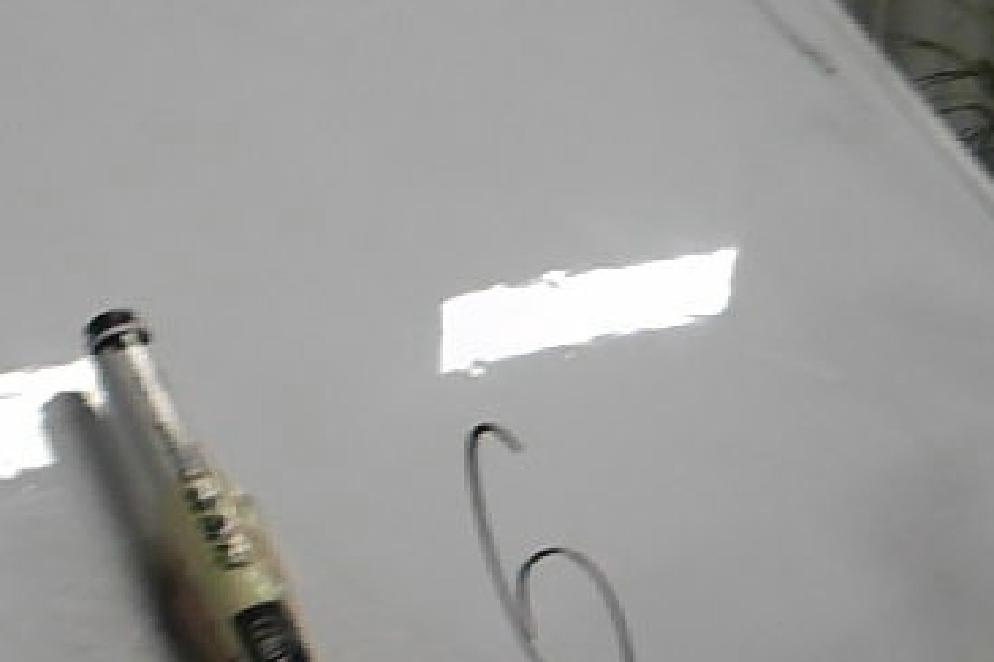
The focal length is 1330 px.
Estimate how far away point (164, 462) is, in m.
0.295
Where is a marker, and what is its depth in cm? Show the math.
Position in the image: (221, 562)
Opposite edges: (155, 529), (236, 491)
Apparent size = sqrt((236 - 155)^2 + (529 - 491)^2) = 89 px
Actual size ≈ 2.0 cm
Distance from the camera = focal length * actual size / apparent size = 1330 * 2.0 / 89 = 29.9 cm
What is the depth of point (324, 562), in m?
0.329
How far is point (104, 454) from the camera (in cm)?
31.6
